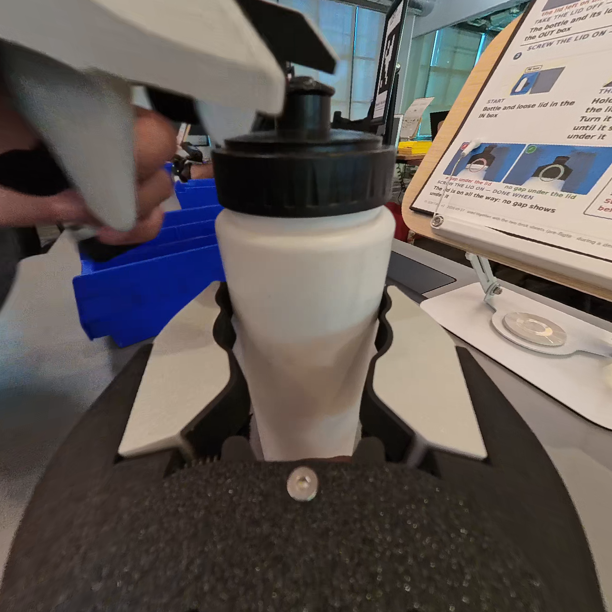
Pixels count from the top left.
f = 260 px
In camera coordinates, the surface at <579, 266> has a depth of 0.182 metres.
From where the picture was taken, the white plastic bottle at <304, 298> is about 0.088 metres away.
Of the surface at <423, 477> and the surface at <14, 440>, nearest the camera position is the surface at <423, 477>.
